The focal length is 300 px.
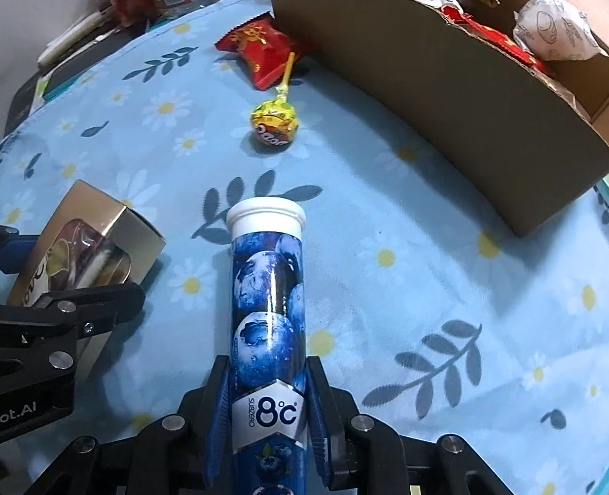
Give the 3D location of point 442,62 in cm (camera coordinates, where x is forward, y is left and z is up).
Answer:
(11.1, -6.5, 8.6)

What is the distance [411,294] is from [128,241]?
0.410ft

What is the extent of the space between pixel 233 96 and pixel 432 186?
13.6 centimetres

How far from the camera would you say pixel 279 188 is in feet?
0.505

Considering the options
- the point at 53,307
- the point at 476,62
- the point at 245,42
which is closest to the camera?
the point at 53,307

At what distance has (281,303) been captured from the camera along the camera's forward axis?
0.099 meters

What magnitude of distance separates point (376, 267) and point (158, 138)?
15.3cm

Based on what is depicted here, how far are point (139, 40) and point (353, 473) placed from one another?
14.04 inches

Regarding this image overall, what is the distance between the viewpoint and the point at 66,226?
9.6cm

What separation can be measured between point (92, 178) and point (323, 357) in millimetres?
181

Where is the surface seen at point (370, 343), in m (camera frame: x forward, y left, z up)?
(0.127, -0.030, -0.041)

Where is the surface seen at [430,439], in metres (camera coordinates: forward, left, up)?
(0.109, -0.061, -0.084)

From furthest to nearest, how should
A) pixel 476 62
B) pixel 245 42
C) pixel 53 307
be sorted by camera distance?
pixel 245 42 > pixel 476 62 > pixel 53 307

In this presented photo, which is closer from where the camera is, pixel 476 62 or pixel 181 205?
pixel 476 62

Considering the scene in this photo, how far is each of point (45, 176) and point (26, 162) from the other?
0.162 ft

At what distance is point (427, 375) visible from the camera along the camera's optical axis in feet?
0.395

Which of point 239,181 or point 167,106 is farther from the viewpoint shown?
point 167,106

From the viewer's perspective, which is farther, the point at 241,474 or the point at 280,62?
the point at 280,62

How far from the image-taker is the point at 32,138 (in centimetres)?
18.5

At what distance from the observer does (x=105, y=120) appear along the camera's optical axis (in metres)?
0.182

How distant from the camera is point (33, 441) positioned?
0.100 meters

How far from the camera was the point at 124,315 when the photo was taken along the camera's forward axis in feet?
0.359

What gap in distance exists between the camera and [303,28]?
6.73 inches
